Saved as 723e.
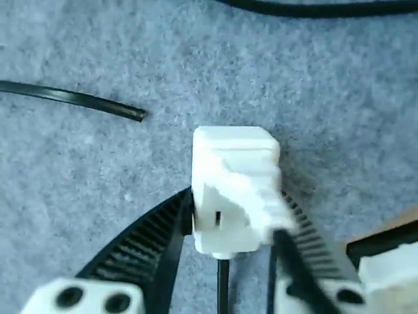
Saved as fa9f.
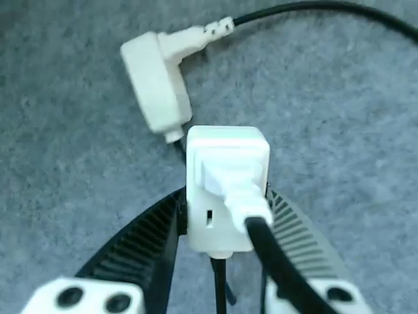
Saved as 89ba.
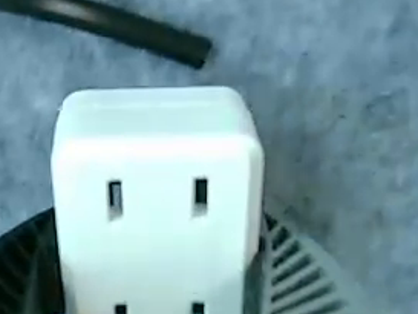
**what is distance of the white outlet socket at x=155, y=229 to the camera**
Roughly 10.8 centimeters from the viewpoint.

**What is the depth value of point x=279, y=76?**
It's about 12.5 centimeters away.

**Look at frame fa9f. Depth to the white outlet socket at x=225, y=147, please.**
Approximately 11.0 centimeters.

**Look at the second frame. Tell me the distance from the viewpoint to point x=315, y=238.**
Around 9.6 centimeters.

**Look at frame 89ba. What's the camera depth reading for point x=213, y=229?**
About 10.9 centimeters.

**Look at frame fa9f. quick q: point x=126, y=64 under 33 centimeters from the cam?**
yes

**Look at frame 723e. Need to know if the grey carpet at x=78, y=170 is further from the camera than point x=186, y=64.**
yes

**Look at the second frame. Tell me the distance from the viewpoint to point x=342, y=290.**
Roughly 7.5 centimeters from the viewpoint.

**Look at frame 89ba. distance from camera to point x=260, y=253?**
The camera is 11.5 centimeters from point x=260, y=253.

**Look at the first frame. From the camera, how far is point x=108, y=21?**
It's about 10.3 centimeters away.

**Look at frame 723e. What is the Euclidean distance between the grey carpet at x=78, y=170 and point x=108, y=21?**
Around 6.2 centimeters.

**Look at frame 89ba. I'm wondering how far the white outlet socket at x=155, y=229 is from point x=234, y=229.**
They're about 1.2 centimeters apart.

